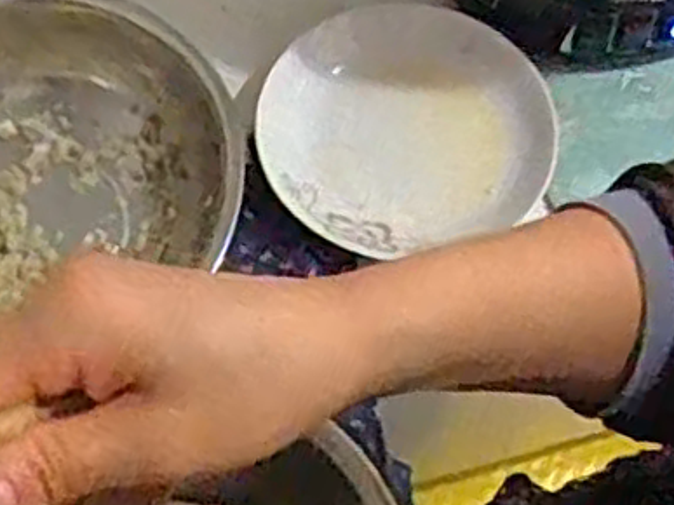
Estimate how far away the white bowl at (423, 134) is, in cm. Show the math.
Endpoints: (251, 138), (559, 136)
Real span ≈ 20.7 cm
Apparent span = √((559 − 251)² + (138 − 136)²) = 308 px
Focal length ≈ 1070 px
Distance from the camera = focal length × real span ÷ apparent span = 1070 × 20.7 ÷ 308 = 71.9 cm
